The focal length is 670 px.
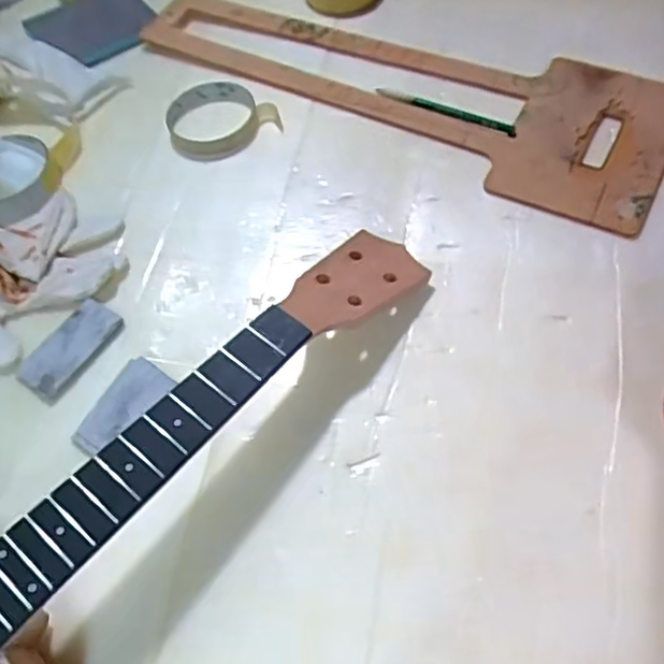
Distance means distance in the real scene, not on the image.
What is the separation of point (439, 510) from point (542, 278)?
193 millimetres

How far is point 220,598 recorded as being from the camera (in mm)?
400

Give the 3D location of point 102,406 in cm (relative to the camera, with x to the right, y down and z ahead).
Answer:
(-16.1, 5.2, 47.1)

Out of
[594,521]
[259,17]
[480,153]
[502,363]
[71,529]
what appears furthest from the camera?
[259,17]

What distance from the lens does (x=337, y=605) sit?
39.3cm

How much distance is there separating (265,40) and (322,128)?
0.138 metres

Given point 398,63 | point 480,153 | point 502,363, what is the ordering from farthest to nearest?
point 398,63
point 480,153
point 502,363

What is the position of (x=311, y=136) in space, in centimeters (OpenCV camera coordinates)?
(-1.9, -17.3, 59.9)

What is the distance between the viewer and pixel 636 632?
0.377 m

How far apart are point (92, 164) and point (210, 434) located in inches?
13.14

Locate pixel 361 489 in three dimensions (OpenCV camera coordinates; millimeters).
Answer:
(19, 102, 435)

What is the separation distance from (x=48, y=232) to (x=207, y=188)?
0.440ft

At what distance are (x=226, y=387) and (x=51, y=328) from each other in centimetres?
19.0

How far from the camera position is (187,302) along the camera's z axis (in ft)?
1.725

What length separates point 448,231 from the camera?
1.747ft

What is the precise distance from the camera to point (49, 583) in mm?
344

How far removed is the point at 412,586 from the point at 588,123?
402 millimetres

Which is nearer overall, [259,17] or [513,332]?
[513,332]

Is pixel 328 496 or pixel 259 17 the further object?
pixel 259 17

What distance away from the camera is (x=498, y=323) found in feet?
1.594

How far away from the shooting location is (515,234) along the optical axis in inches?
20.42

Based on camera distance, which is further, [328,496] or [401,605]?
[328,496]

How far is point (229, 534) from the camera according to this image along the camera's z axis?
452 mm
